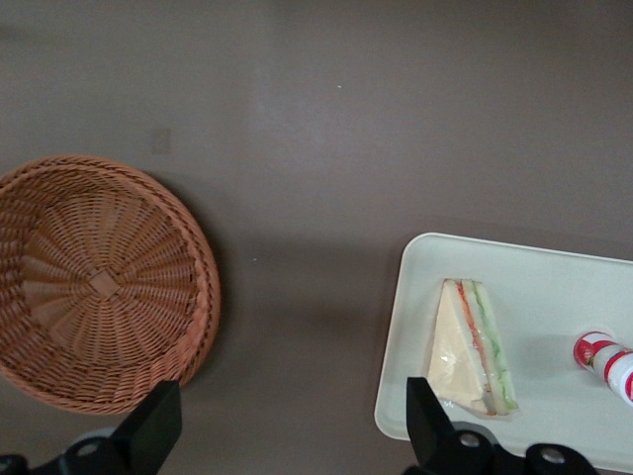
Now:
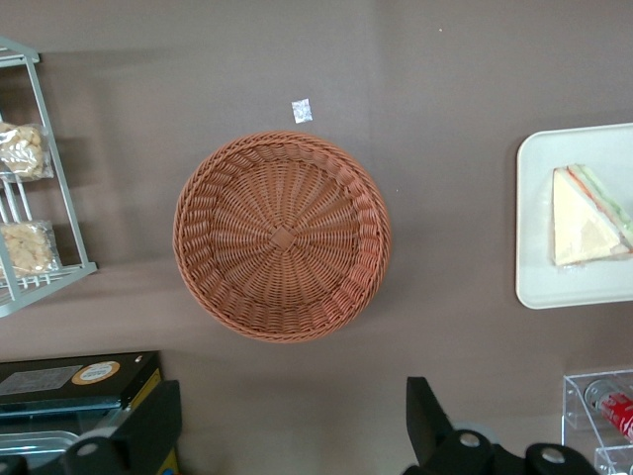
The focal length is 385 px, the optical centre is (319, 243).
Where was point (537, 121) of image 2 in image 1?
[435, 219]
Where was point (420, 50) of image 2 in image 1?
[312, 104]
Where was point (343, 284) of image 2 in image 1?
[167, 354]
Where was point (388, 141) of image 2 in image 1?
[254, 199]
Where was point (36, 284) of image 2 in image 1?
out of view
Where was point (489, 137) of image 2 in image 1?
[374, 223]
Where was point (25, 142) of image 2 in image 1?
out of view
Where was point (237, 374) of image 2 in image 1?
[27, 429]
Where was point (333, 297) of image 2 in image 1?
[152, 366]
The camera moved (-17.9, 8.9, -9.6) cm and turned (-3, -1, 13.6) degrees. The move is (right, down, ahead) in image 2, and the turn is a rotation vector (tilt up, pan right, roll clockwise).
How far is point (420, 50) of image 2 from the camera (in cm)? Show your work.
Match in image 1: (312, 104)
Lens distortion: small
Without the rotation = (312, 104) rotated by (3, 1, -13.6) degrees = (283, 86)
Disparity in x = 283 − 420 = -137 px
Pixels from centre = 283 − 319 = -36 px
Depth = (focal length × move right − pixels from centre × move ahead) / disparity = (385 × (-17.9) − (-36) × (-9.6)) / (-137) = (-6891.5 − 345.6) / (-137) = -7237.1 / (-137) = 52.8 cm
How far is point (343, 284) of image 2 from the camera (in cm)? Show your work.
Match in image 1: (167, 354)
Lens distortion: small
Without the rotation = (167, 354) rotated by (3, 1, -13.6) degrees = (204, 363)
Disparity in x = 204 − 343 = -139 px
Pixels from centre = 204 − 319 = -115 px
Depth = (focal length × move right − pixels from centre × move ahead) / disparity = (385 × (-17.9) − (-115) × (-9.6)) / (-139) = (-6891.5 − 1104) / (-139) = -7995.5 / (-139) = 57.5 cm
